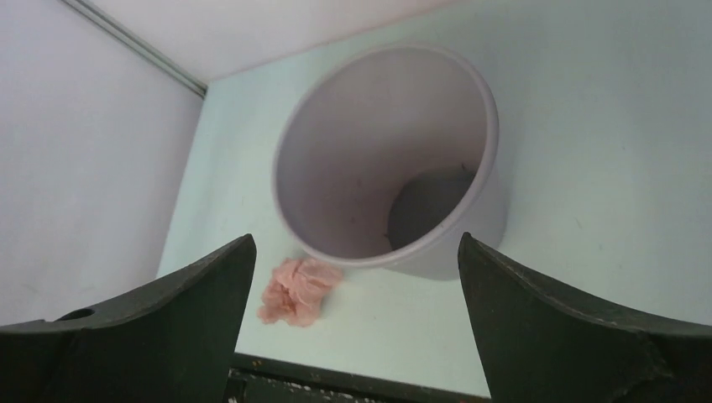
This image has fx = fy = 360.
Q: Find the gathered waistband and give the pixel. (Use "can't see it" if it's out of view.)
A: can't see it
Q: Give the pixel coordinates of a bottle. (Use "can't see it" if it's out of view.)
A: can't see it
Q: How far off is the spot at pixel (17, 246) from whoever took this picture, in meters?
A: 0.699 meters
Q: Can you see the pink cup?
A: no
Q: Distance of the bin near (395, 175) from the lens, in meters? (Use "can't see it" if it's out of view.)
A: 0.610 meters
